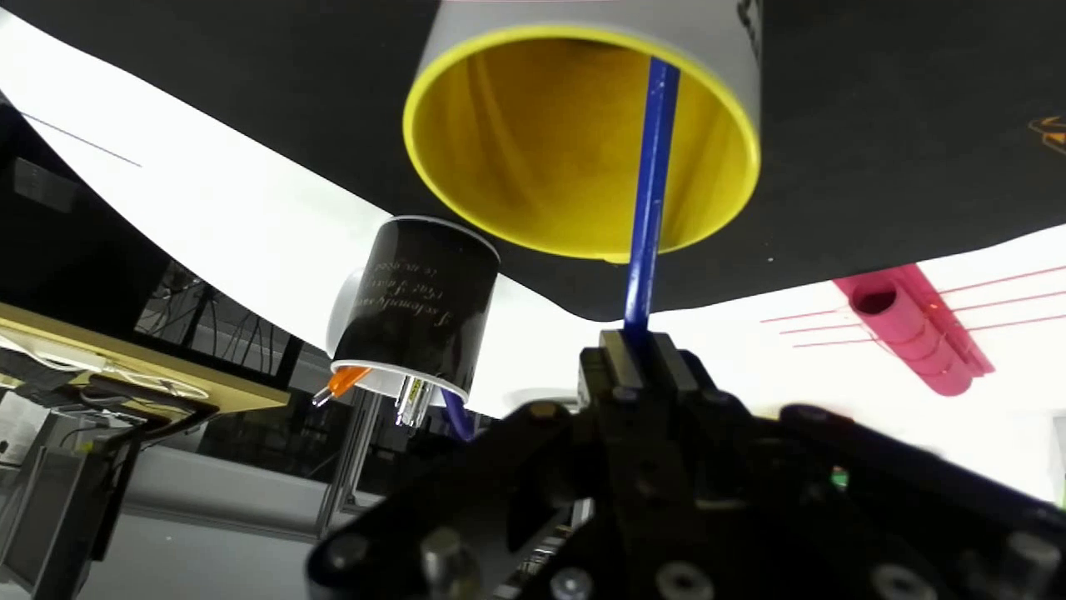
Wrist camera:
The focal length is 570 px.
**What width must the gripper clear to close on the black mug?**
Close to 8.2 centimeters.

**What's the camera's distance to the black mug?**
Roughly 33.3 centimeters.

